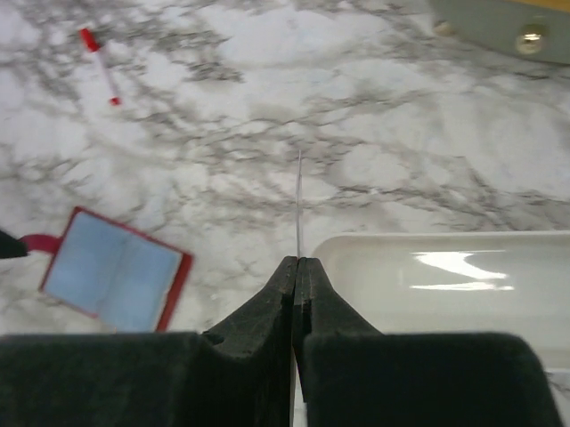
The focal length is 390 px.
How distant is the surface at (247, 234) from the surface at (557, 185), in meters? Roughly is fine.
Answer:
Estimated: 0.30 meters.
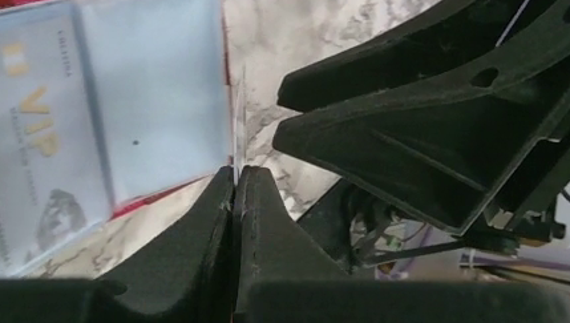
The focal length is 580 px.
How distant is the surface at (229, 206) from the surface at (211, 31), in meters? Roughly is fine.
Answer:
Estimated: 0.17 meters.
